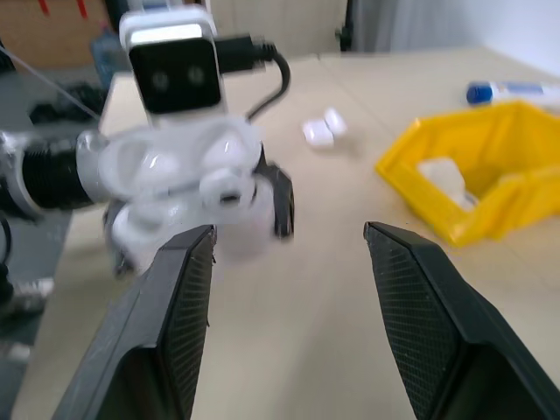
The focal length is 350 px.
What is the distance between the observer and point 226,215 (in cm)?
12.3

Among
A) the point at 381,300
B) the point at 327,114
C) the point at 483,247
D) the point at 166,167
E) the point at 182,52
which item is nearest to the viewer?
the point at 381,300

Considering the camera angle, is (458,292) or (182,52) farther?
(182,52)

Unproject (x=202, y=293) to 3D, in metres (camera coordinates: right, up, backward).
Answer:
(-0.017, -0.019, -0.081)

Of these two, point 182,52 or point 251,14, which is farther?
point 251,14

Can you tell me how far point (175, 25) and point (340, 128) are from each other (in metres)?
0.303

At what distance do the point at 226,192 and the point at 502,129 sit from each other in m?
0.422

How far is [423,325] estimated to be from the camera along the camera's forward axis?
6.7 cm

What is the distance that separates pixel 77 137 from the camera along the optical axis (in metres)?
0.279

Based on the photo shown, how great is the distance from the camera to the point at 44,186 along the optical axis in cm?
26.9

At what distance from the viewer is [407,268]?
0.075m

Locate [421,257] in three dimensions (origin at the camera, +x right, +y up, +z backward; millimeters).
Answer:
(30, -10, -72)

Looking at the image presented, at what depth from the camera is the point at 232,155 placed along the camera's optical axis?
0.128m

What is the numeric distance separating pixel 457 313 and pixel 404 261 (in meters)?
0.018

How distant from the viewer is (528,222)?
34.3cm

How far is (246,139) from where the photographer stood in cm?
12.9

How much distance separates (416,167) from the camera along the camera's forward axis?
1.255 feet

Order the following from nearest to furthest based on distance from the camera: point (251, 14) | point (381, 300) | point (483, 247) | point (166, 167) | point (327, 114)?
point (381, 300), point (166, 167), point (483, 247), point (327, 114), point (251, 14)

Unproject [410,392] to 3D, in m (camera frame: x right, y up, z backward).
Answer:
(0.029, -0.039, -0.074)

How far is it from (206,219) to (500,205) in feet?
0.943

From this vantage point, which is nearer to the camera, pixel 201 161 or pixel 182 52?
pixel 201 161

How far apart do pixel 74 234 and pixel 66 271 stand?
0.044m

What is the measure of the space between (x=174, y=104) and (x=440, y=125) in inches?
11.73
